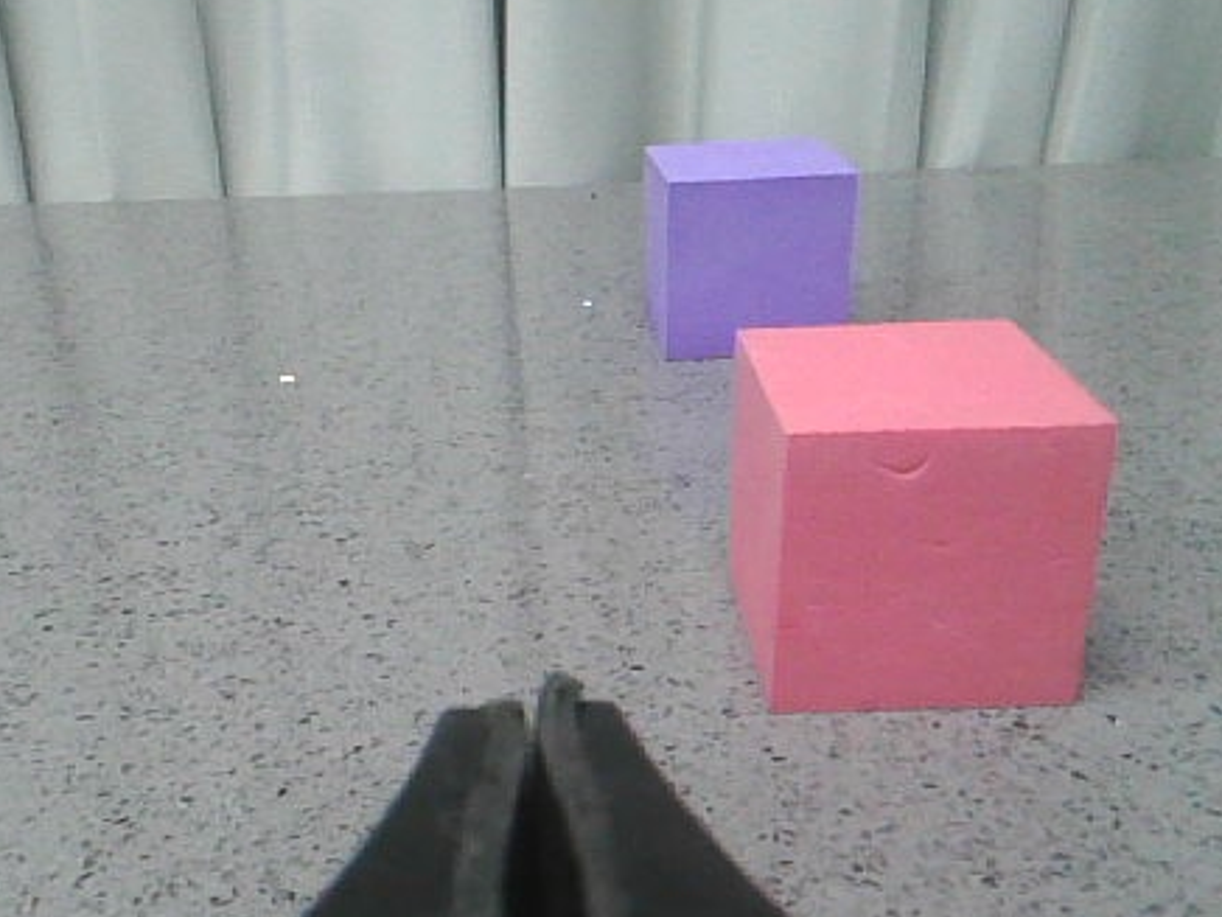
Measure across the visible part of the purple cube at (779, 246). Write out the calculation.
Actual span ≈ 6.5 cm
Endpoints: (649, 251), (851, 244)
Apparent span = √((851 − 649)² + (251 − 244)²) = 202 px
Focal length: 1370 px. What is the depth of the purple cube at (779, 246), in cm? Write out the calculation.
Depth = focal length × actual span ÷ apparent span = 1370 × 6.5 ÷ 202 = 44.1 cm
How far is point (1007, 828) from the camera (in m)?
0.236
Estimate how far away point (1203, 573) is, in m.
0.314
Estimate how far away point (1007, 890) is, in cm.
22.2
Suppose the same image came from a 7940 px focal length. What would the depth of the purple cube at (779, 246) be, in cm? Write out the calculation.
Depth = focal length × actual span ÷ apparent span = 7940 × 6.5 ÷ 202 = 255.5 cm
